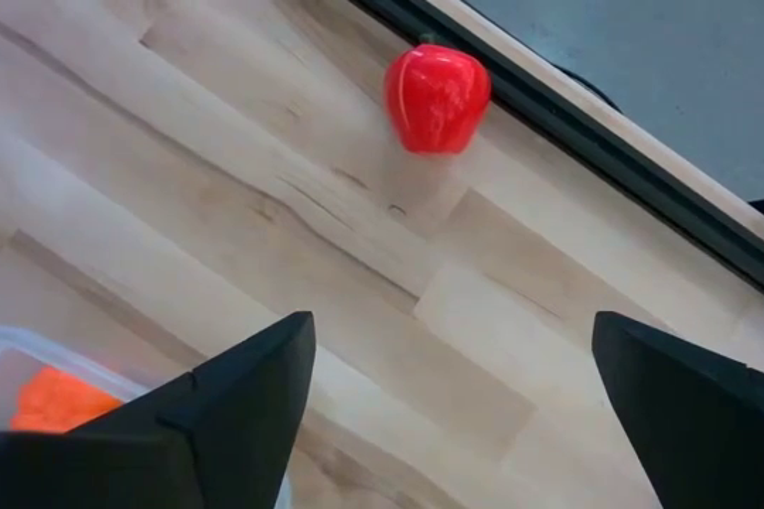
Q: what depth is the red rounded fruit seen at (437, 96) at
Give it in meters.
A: 0.242 meters.
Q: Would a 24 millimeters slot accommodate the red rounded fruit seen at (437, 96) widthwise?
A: no
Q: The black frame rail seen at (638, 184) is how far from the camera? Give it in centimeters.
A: Maybe 27.8 centimeters.
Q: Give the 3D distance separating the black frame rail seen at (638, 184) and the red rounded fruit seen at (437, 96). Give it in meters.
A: That's roughly 0.134 meters.
